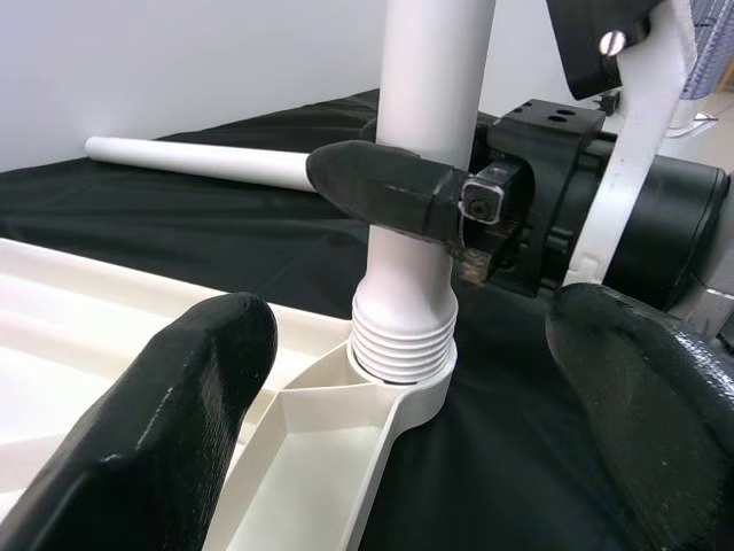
> Range to the point at column 401, row 385? Answer in centimeters. No need to be exact.
18 centimetres
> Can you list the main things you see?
I see white tubes, an off-white plastic tray-like piece, a black cloth, a black robotic gripper and dark gripper fingers in front.
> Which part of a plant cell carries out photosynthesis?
The chloroplast
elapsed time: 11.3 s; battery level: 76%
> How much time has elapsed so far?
11.3 seconds
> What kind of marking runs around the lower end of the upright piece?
Raised horizontal rings
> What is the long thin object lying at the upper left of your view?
A white tube
